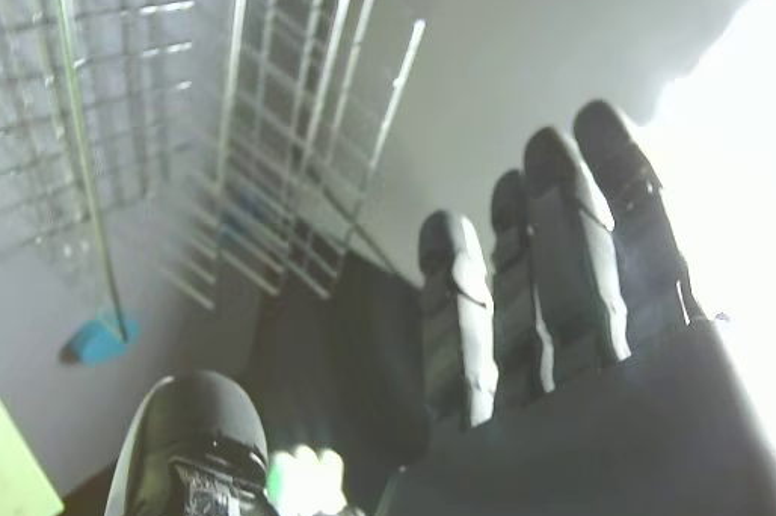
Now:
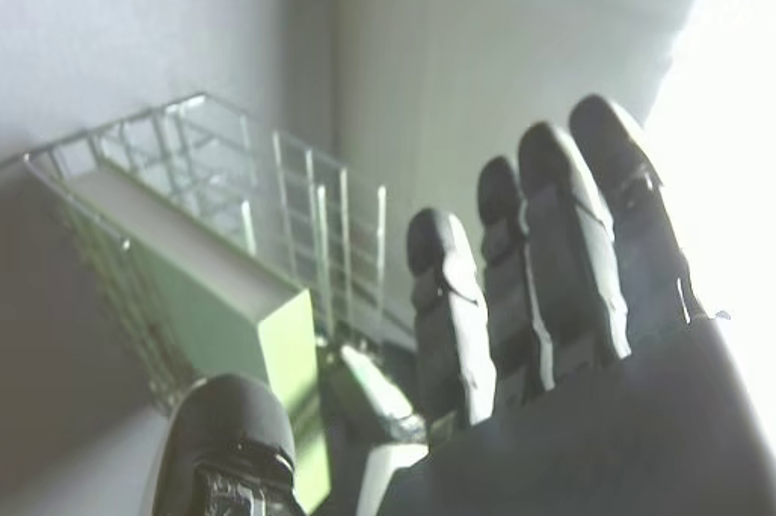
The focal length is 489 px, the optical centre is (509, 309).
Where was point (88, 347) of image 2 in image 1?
out of view
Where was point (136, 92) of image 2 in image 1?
out of view
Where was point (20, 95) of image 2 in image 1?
out of view
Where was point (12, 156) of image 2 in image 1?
out of view
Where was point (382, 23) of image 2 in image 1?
out of view
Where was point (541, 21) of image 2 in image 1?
out of view
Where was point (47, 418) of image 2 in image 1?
out of view
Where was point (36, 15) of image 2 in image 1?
out of view
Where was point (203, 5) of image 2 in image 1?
out of view
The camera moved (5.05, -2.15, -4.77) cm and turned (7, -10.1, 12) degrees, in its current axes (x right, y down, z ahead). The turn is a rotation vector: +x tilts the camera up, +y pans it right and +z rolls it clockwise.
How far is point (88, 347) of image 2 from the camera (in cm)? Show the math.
Match in image 1: out of view, so can't triangulate
Depth by eye ≈ 33.5 cm
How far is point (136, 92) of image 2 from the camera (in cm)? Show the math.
Match in image 1: out of view, so can't triangulate
Depth by eye ≈ 28.2 cm
